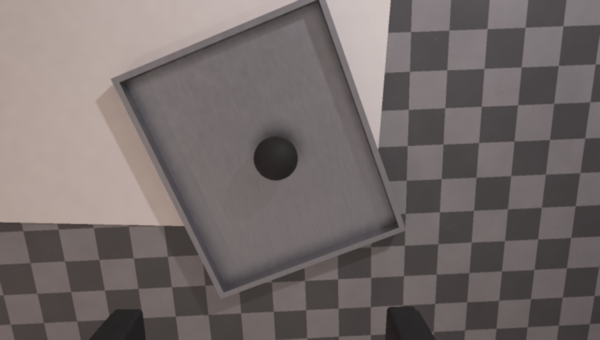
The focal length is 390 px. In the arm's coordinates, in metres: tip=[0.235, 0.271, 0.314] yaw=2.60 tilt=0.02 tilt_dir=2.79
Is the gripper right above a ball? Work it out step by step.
Ball: at (275, 158)
Where the gripper would land: (281, 160)
Offset right in the picture ≈ -0.005 m
Offset up in the picture ≈ 0.003 m
Picture right, in the arm's axes = (cos(yaw), sin(yaw)) = (cos(2.60), sin(2.60)) = (-0.857, 0.516)
Picture up, in the arm's axes = (-sin(yaw), cos(yaw)) = (-0.516, -0.857)
Move = offset right × picture right + offset up × picture up = -0.005 × (-0.857, 0.516) + 0.003 × (-0.516, -0.857) = (0.003, -0.005) m
Goal = tip + move = (0.235, 0.271) + (0.003, -0.005) = (0.238, 0.266) m
Length of the move = √(0.003² + (-0.005)²) = 0.006 m
Lined up (within 0.02 m)? 0.006 < 0.02, so yes
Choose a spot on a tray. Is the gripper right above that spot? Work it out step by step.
Tray: at (247, 103)
Where the gripper would land: (281, 160)
Offset right in the picture ≈ -0.031 m
Offset up in the picture ≈ 0.046 m
Picture right, in the arm's axes = (cos(yaw), sin(yaw)) = (cos(2.60), sin(2.60)) = (-0.857, 0.516)
Picture up, in the arm's axes = (-sin(yaw), cos(yaw)) = (-0.516, -0.857)
Move = offset right × picture right + offset up × picture up = -0.031 × (-0.857, 0.516) + 0.046 × (-0.516, -0.857) = (0.003, -0.055) m
Goal = tip + move = (0.235, 0.271) + (0.003, -0.055) = (0.238, 0.216) m
Length of the move = √(0.003² + (-0.055)²) = 0.055 m
Lined up (within 0.02 m)? 0.055 ≥ 0.02, so no
